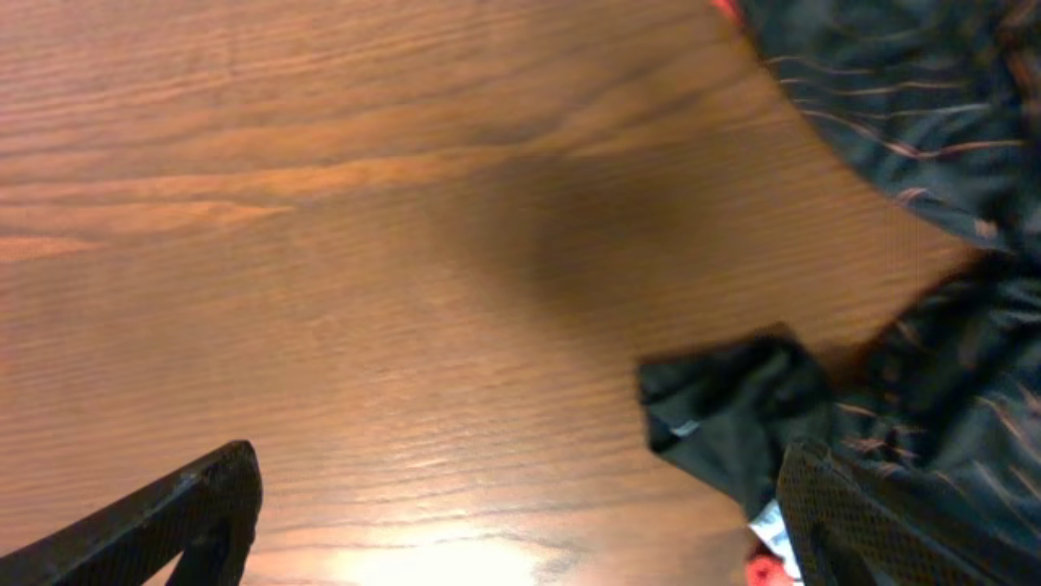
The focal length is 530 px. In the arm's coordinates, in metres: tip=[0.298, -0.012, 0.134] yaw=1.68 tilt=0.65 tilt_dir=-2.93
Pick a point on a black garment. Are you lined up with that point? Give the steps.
Black garment: at (937, 424)
Going straight down, the gripper lands at: (542, 438)
Error right in the image ≈ 0.163 m
Error up in the image ≈ 0.007 m
Image right, in the arm's axes = (cos(yaw), sin(yaw)) = (cos(1.68), sin(1.68)) = (-0.109, 0.994)
Image up, in the arm's axes = (-sin(yaw), cos(yaw)) = (-0.994, -0.109)
Move = error right * image right + error up * image up = 0.163 * (-0.109, 0.994) + 0.007 * (-0.994, -0.109) = (-0.025, 0.161) m
Goal = tip + move = (0.298, -0.012) + (-0.025, 0.161) = (0.273, 0.149) m
Length of the move = sqrt((-0.025)^2 + 0.161^2) = 0.163 m
Lined up (within 0.02 m)? 0.163 >= 0.02, so no
